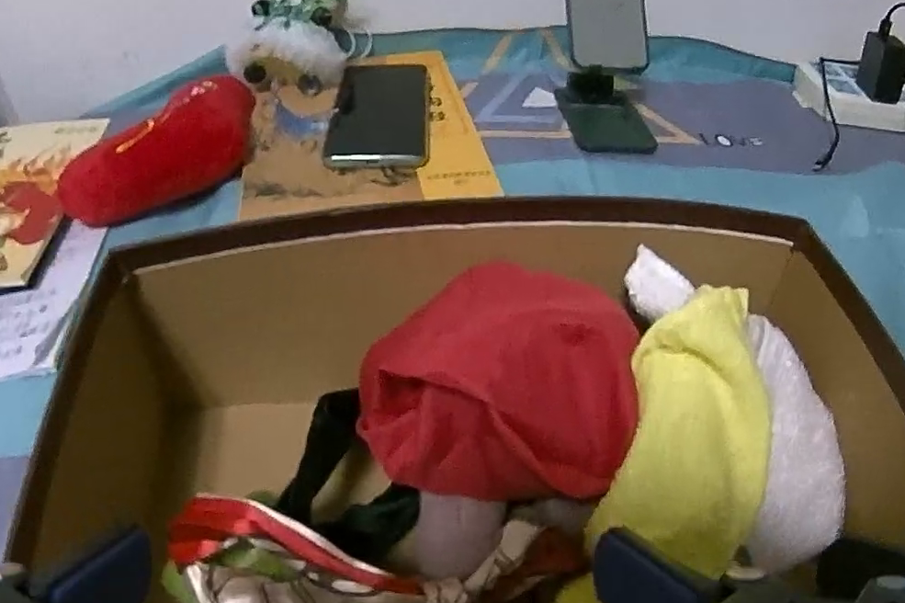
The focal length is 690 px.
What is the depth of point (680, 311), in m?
0.226
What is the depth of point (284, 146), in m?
0.490
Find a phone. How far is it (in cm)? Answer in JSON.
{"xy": [381, 121], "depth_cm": 49.2}
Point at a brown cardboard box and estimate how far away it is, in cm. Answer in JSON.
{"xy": [208, 346], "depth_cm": 30.6}
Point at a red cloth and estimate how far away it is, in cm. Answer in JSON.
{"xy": [503, 391], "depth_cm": 21.4}
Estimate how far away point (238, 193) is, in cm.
47.0
